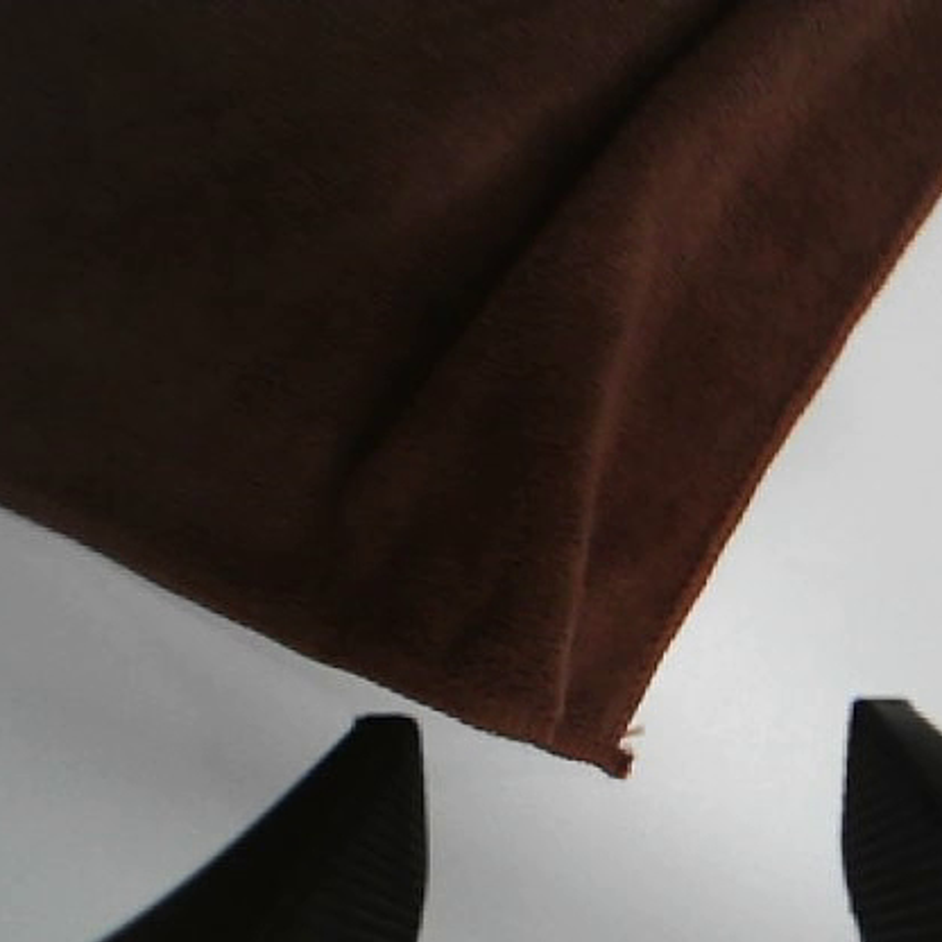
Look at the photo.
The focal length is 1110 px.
Operator: how far is the darker cloth at [408, 327] in front of gripper along the direction its pointing
Roughly is fine. Use a full sentence.
Robot: Depth-wise, along the approach, the darker cloth at [408, 327] lies in front of the fingers by 80 mm.
Operator: The darker cloth at [408, 327] — left of the gripper or not? Reply YES or NO.
Robot: YES
Operator: Up-down offset from the TCP line to the darker cloth at [408, 327], per the wrist camera? Roughly is fine. Use a full sentence.
Robot: To line the gripper up with the darker cloth at [408, 327] in its own frame, it must move 33 mm up.
